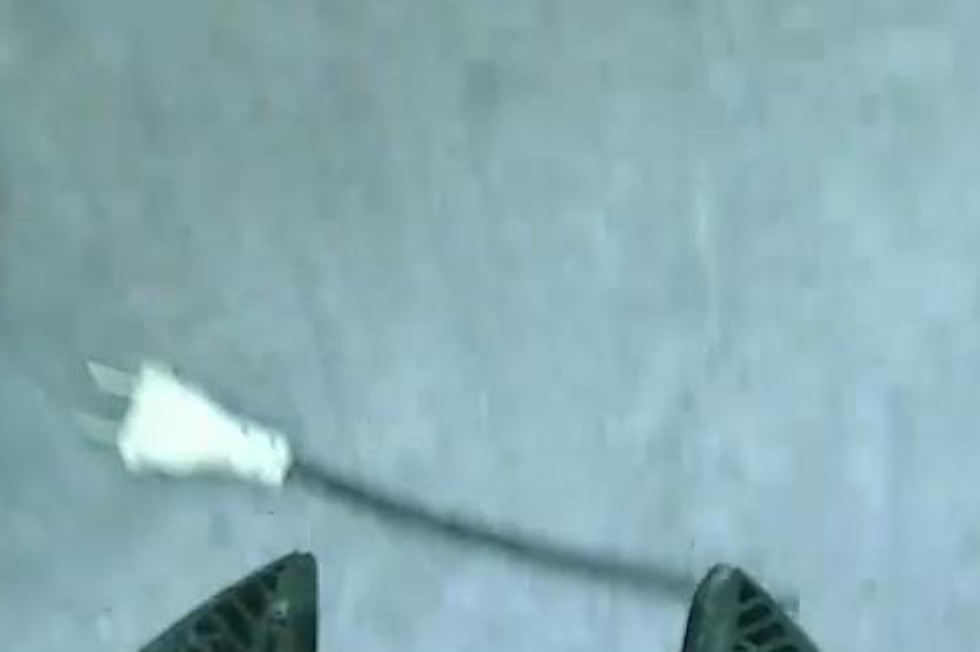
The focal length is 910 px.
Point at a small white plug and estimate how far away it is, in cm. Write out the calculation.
Pixel: (175, 432)
Edges: (183, 475), (192, 385)
Span in pixels = √((192 - 183)² + (475 - 385)²) = 90 px
True span ≈ 2.3 cm
Distance from the camera = focal length · true span / span in pixels = 910 · 2.3 / 90 = 23.3 cm
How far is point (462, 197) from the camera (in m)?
0.227
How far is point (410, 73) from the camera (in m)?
0.225
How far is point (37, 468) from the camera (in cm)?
24.0
